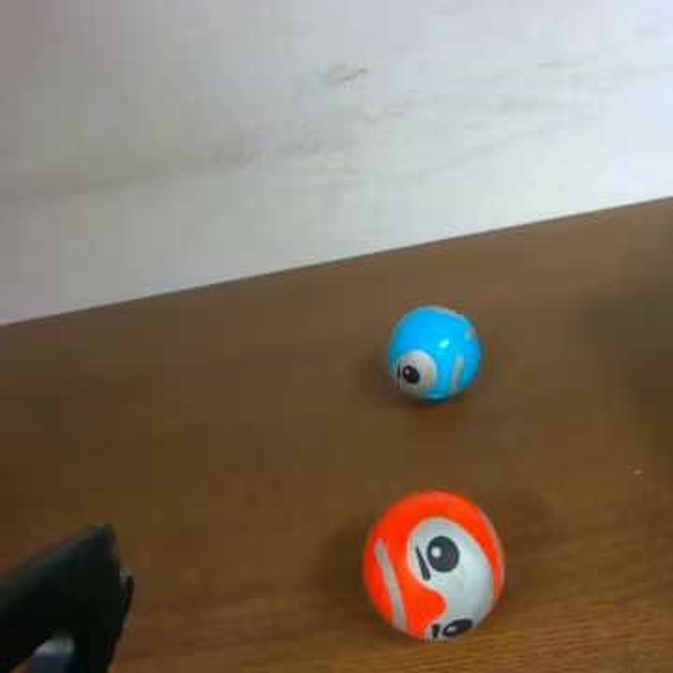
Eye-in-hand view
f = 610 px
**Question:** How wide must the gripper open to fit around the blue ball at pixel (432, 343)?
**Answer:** It measures about 5.7 cm.

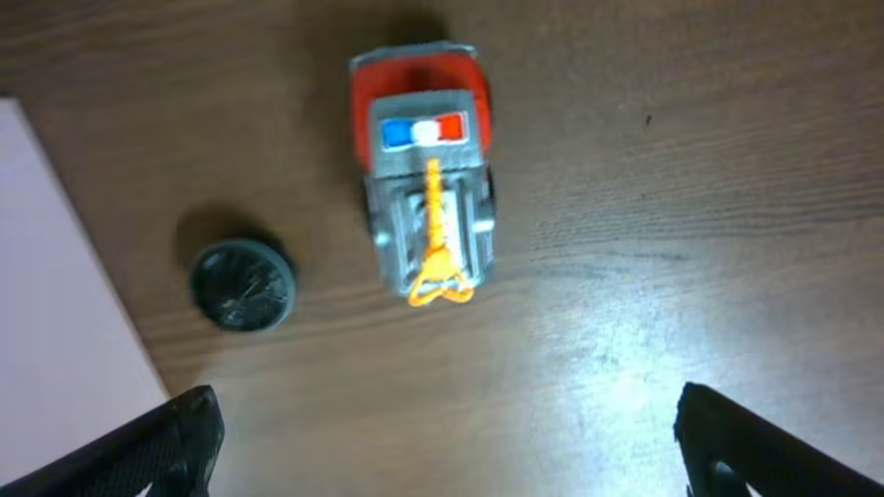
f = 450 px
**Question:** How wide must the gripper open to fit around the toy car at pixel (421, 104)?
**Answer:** It measures about 4.8 cm.

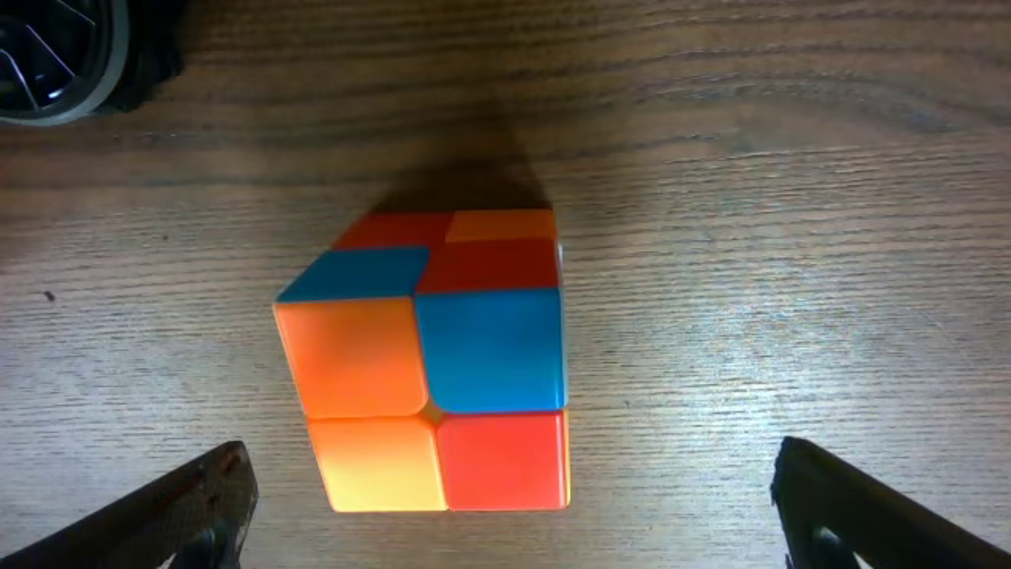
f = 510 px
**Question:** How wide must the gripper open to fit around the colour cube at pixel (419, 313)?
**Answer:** It measures about 4.9 cm.

